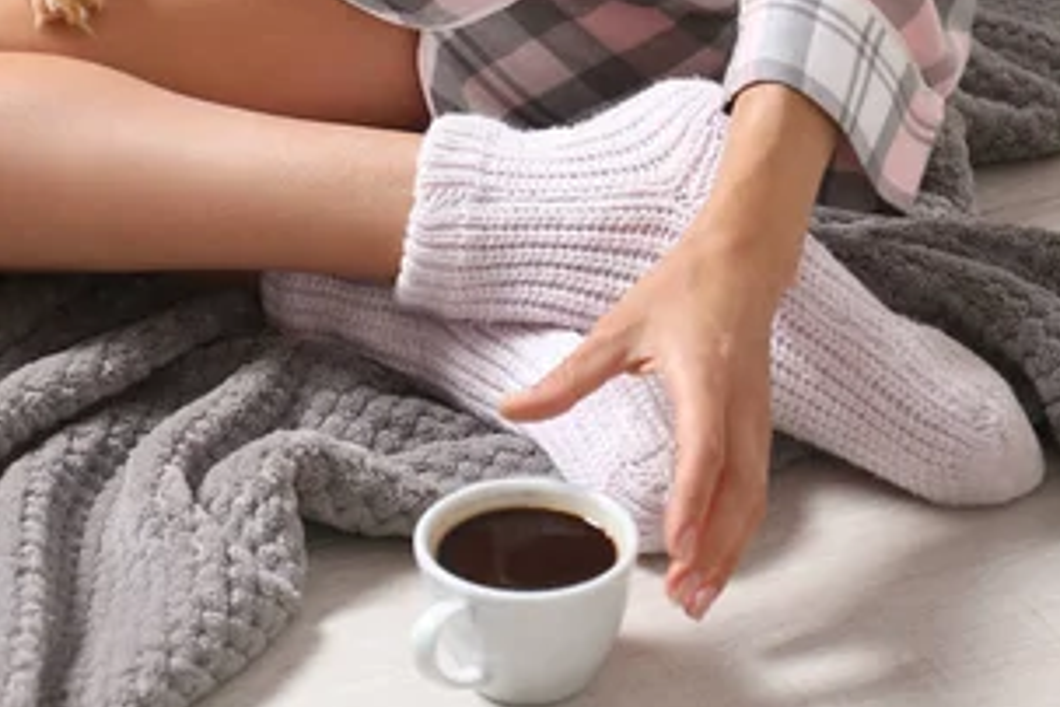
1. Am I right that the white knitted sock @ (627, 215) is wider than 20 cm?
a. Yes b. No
b.
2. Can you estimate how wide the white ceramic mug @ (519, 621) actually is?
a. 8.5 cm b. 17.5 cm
a.
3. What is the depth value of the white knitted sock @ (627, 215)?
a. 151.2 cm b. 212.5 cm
a.
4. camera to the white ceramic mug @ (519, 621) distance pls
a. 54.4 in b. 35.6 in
a.
